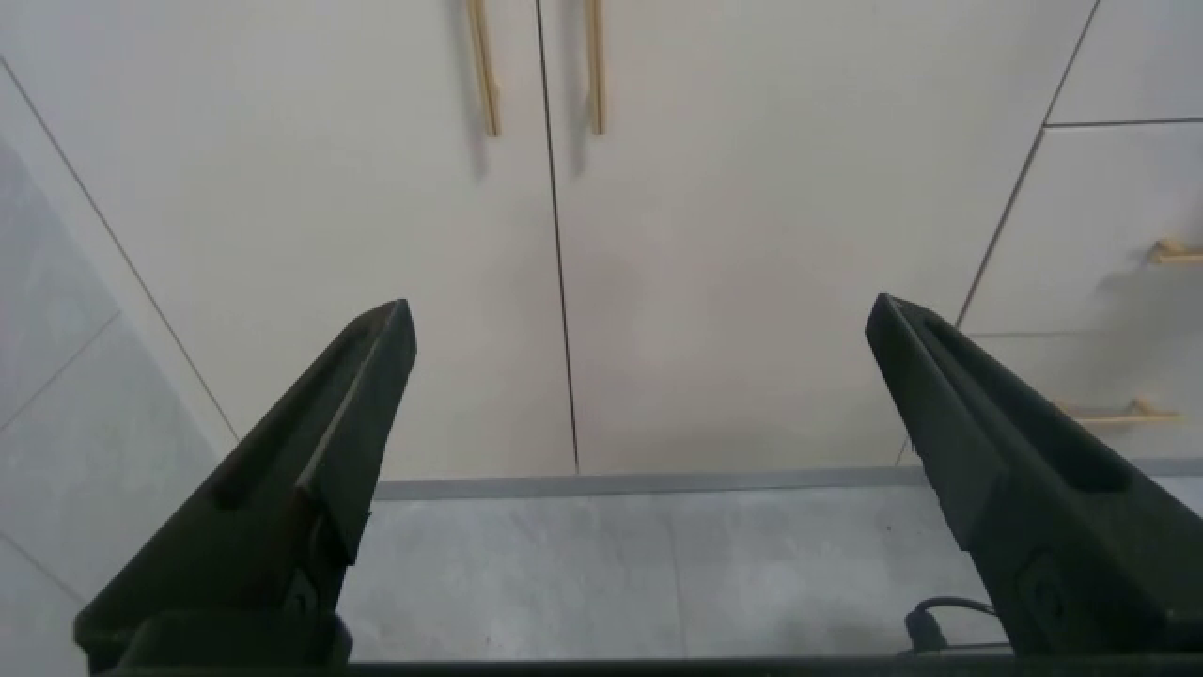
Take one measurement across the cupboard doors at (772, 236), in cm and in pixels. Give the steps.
Real size: about 39.7 cm
Edge pixels: (564, 236), (987, 236)
Apparent size = 987 - 564 = 423 px
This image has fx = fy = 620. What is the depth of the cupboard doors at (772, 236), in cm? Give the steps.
Distance = focal length * real size / apparent size = 620 * 39.7 / 423 = 58.2 cm
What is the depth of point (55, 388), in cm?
53.3
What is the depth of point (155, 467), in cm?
64.7
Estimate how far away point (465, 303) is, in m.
0.601
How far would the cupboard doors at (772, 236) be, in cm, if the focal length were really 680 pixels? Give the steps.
Distance = focal length * real size / apparent size = 680 * 39.7 / 423 = 63.8 cm
